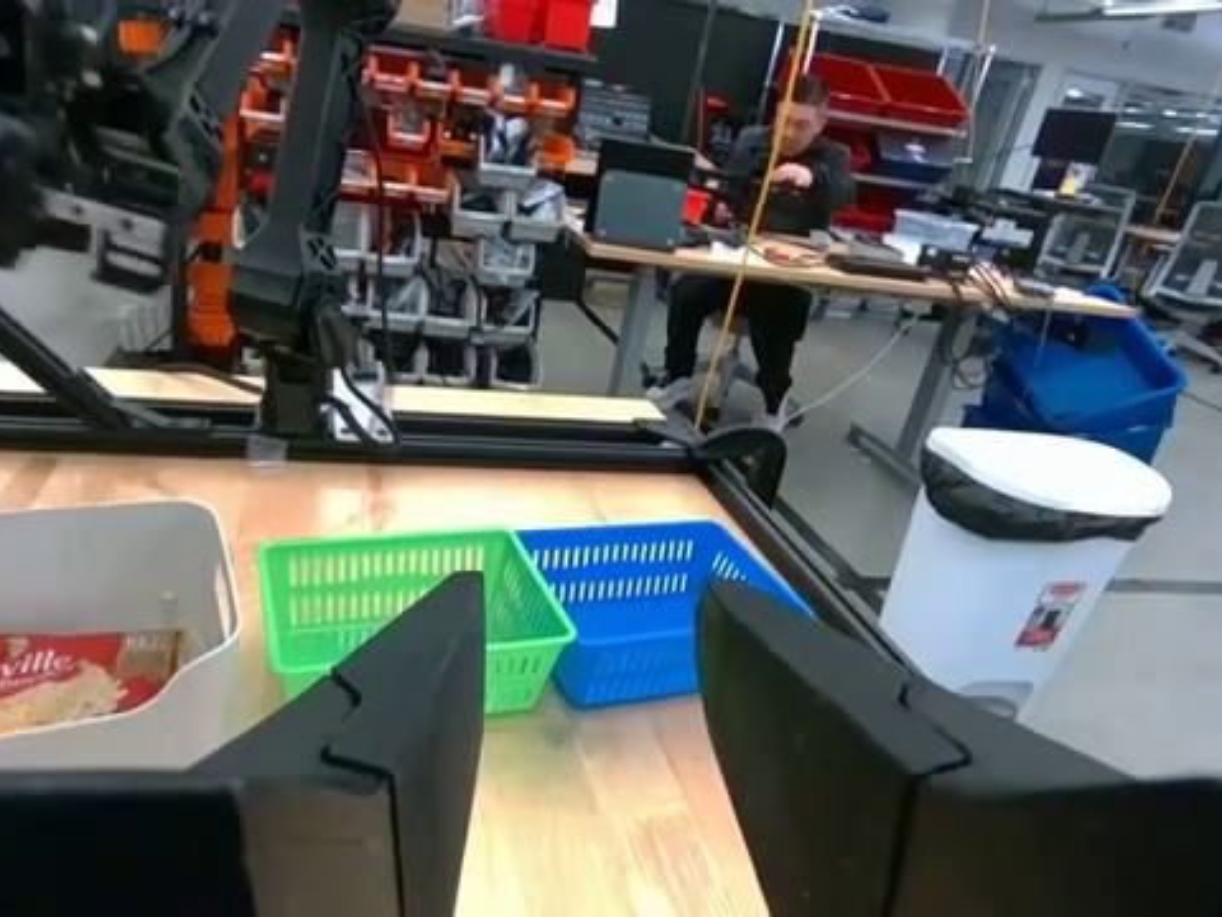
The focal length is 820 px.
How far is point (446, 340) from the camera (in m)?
2.469
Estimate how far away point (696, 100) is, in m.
4.167
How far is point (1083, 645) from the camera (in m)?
2.185
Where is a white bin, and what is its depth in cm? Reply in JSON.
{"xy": [1039, 505], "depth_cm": 146.9}
